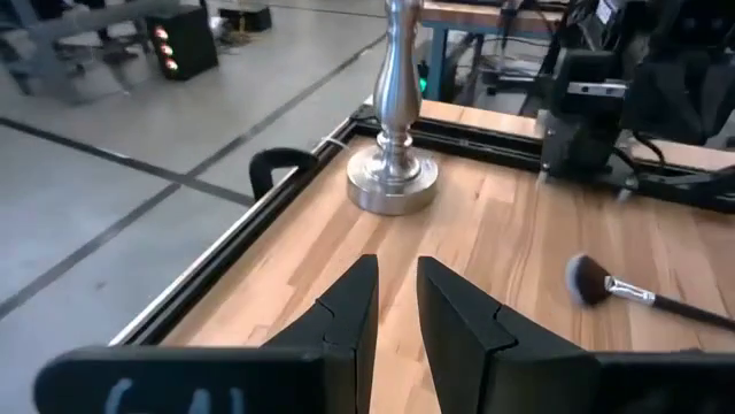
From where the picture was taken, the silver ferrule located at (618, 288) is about 384mm away.
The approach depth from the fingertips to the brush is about 238mm.
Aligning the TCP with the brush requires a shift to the right.
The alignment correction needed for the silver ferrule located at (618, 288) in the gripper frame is 247mm right and 151mm down.
